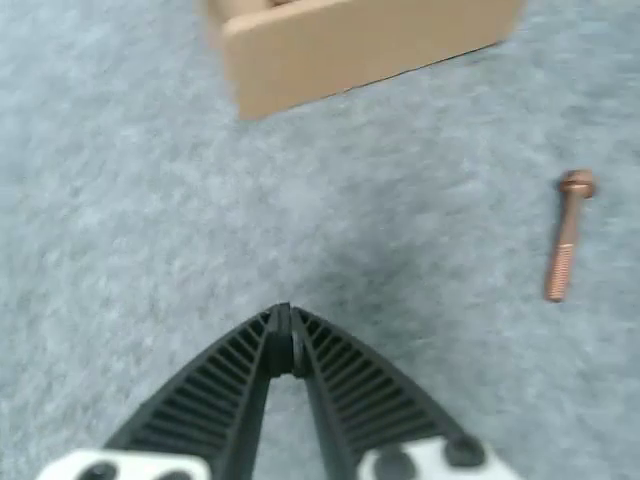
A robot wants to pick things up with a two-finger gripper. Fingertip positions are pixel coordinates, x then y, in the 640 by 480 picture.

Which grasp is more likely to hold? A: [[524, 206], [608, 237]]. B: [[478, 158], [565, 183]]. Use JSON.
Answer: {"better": "A", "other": "finger_hits_object"}

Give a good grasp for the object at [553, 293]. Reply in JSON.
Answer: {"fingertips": [[534, 226], [590, 248]]}

